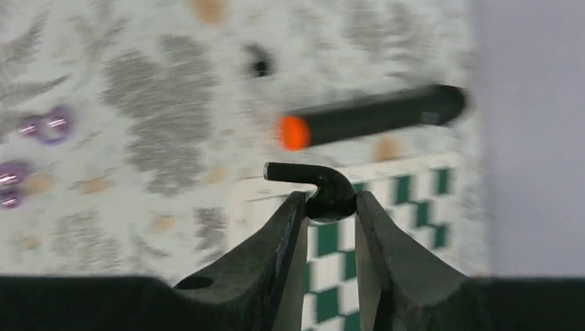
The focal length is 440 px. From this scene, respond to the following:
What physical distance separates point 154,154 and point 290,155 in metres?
0.13

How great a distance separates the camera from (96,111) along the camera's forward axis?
0.33m

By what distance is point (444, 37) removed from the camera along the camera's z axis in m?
0.52

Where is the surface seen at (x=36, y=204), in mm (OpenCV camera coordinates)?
(-178, 27, 324)

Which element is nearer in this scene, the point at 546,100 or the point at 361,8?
the point at 361,8

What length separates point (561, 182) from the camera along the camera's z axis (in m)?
0.52

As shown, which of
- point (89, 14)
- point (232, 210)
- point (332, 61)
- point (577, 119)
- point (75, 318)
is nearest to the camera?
point (75, 318)

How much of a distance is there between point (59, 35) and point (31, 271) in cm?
16.7

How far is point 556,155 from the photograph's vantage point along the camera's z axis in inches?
20.18

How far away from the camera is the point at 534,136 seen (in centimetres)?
52.9

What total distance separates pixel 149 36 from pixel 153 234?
15.7 centimetres

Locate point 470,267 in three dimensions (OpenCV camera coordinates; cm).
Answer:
(25.9, 14.9, 62.0)

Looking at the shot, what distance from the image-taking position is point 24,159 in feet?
1.03

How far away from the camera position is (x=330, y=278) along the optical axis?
0.48 meters

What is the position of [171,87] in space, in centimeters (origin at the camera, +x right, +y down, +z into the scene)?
(-9.6, -6.3, 35.9)

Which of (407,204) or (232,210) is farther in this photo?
(407,204)

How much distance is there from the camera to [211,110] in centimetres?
37.9

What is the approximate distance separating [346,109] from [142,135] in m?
0.19

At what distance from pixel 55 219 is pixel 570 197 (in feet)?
1.79

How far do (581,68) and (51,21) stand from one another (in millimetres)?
509

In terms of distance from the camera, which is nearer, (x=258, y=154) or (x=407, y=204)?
(x=258, y=154)

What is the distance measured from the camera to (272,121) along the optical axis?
0.41 metres

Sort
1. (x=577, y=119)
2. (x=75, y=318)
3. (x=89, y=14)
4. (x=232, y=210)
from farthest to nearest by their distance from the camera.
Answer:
1. (x=577, y=119)
2. (x=232, y=210)
3. (x=89, y=14)
4. (x=75, y=318)
